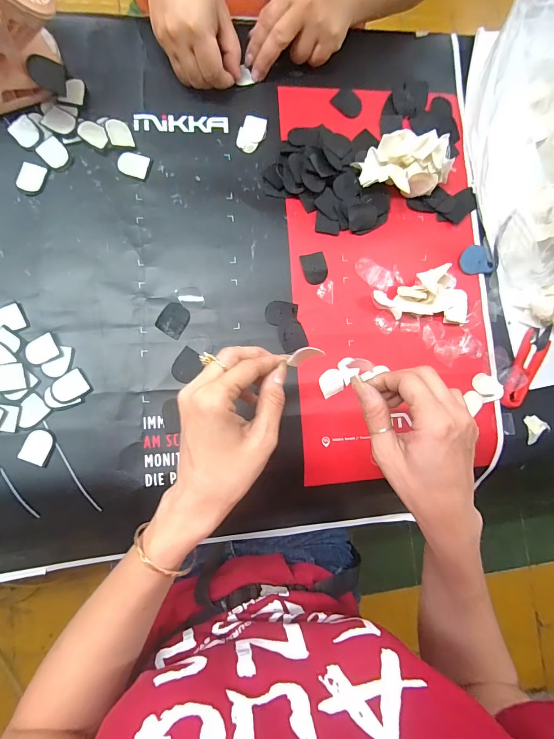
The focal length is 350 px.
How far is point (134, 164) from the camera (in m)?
0.369
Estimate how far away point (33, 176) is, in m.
0.355
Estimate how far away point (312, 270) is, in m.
0.377
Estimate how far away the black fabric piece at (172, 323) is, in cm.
35.8
